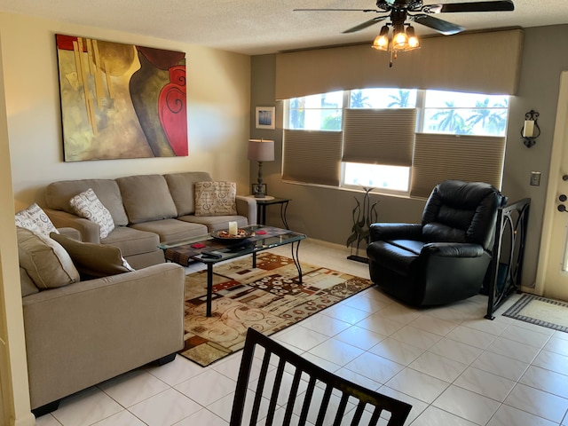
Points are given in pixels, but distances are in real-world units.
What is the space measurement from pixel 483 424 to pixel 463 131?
3088 millimetres

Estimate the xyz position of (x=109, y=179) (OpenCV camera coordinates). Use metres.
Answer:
(-1.86, -0.35, 4.93)

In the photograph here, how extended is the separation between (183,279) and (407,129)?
126 inches

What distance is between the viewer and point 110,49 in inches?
188

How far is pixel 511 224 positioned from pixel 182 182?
3.51m

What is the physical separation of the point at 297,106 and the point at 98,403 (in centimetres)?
447

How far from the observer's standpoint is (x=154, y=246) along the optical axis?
450 cm

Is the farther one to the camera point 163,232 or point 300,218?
point 300,218

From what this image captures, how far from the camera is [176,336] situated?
9.55ft

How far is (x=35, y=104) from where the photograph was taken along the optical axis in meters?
4.36

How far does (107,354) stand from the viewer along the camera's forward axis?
257 centimetres

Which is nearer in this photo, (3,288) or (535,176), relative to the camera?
(3,288)

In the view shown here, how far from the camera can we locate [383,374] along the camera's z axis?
9.54 ft

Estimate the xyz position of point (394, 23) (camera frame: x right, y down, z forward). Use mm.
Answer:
(673, -1155, 2824)

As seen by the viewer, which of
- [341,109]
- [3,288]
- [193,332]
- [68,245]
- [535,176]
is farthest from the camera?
[341,109]

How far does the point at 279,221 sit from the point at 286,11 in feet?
10.3

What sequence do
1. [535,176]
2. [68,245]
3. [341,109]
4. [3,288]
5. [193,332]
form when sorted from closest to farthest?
[3,288] → [68,245] → [193,332] → [535,176] → [341,109]

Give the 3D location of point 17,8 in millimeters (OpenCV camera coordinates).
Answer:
(-2256, -1730, 3920)

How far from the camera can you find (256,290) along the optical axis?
427cm

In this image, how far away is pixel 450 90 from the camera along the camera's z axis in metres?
4.62

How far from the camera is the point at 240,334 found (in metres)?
3.38

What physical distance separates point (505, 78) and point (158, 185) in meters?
3.69
